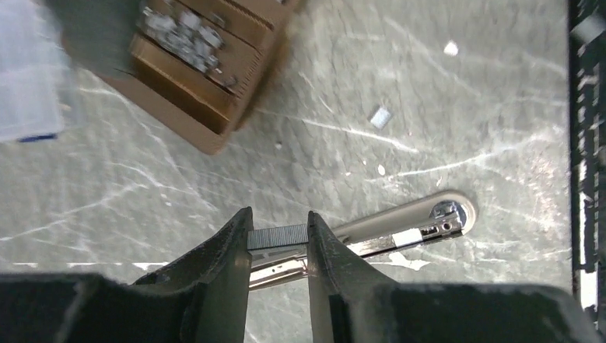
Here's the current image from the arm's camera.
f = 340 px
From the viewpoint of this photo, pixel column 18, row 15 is 32.7 cm away.
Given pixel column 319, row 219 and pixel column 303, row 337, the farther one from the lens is pixel column 303, row 337.
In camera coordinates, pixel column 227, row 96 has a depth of 31.1 cm.
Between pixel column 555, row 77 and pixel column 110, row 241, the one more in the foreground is pixel column 555, row 77.
